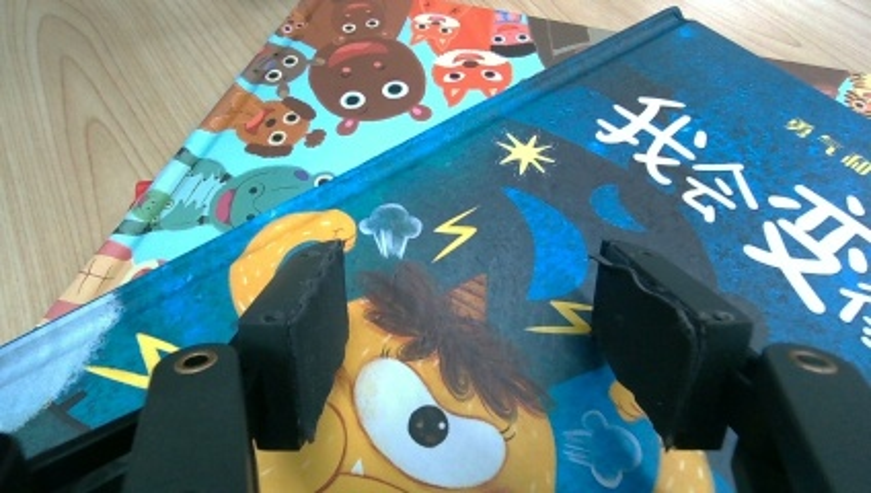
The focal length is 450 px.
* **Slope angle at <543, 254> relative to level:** 0 deg
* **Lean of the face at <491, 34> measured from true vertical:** 90 deg
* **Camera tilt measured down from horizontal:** 59 deg
